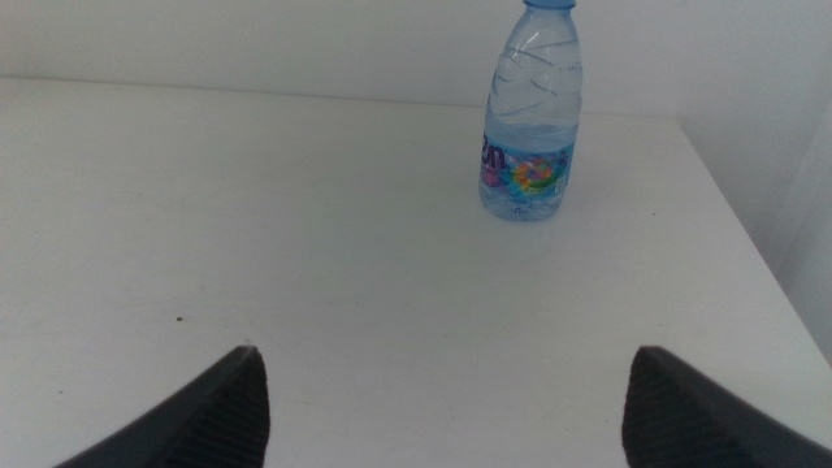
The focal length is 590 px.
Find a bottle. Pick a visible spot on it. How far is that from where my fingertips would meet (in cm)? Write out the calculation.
Where the fingertips would meet: at (448, 389), depth: about 11.9 cm
Bottle: at (533, 109), depth: about 39.0 cm
Ahead = object depth - fingertip depth = 39.0 - 11.9 = 27.1 cm
Right of the fingertips: about 7.1 cm
Down from the fingertips: about -11.3 cm
Straight-line distance = sqrt(ahead^2 + right^2 + down^2) = sqrt(27.1^2 + 7.1^2 + (-11.3)^2) = 30.2 cm
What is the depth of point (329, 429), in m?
0.292
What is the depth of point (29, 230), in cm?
40.8
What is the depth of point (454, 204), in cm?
46.0
